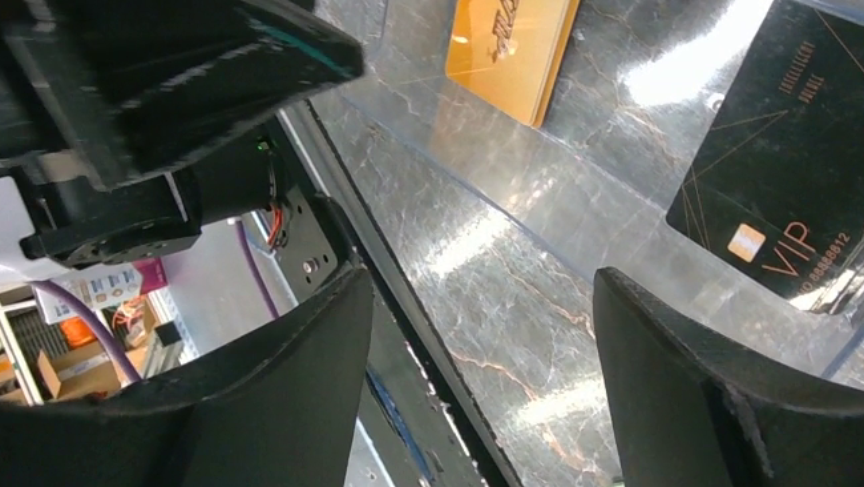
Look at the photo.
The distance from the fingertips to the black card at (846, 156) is 4 inches.
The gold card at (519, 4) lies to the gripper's right.
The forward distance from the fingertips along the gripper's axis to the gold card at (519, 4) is 5 inches.
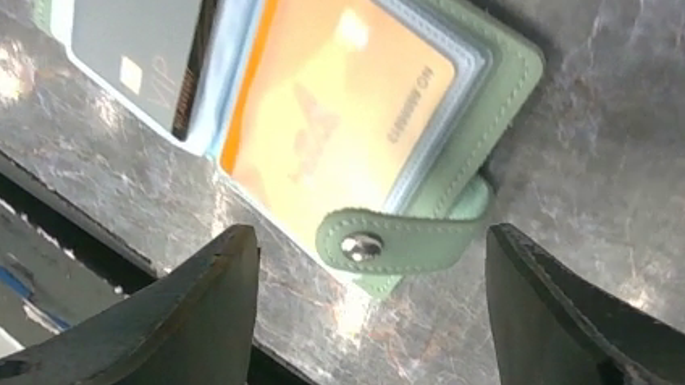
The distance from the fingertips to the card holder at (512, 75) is 2 inches.
